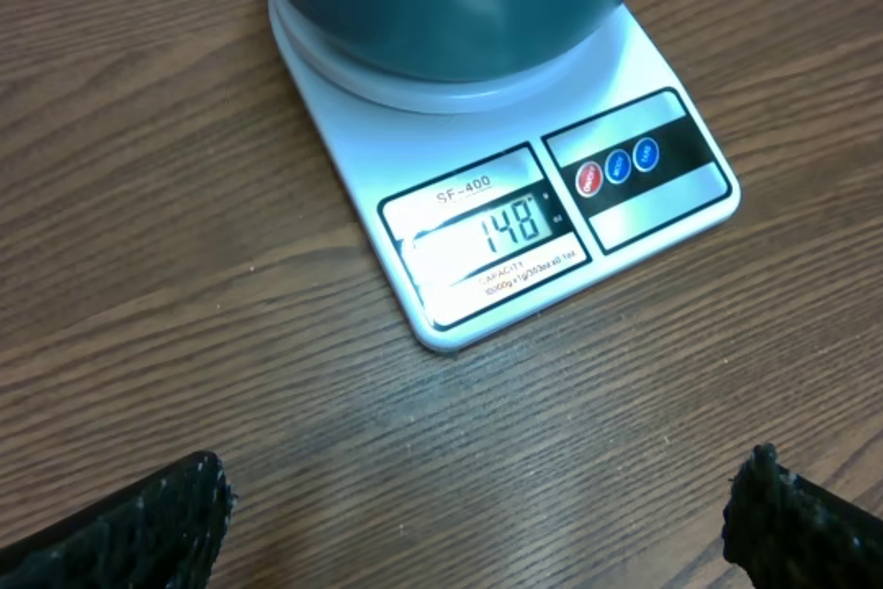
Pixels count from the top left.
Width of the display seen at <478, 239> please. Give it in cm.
2.1 centimeters
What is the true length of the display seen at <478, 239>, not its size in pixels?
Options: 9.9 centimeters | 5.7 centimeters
5.7 centimeters
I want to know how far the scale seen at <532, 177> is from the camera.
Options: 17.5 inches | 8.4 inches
8.4 inches
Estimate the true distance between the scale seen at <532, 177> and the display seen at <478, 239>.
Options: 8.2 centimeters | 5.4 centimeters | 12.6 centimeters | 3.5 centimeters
3.5 centimeters
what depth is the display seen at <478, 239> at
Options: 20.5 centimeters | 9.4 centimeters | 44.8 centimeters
20.5 centimeters
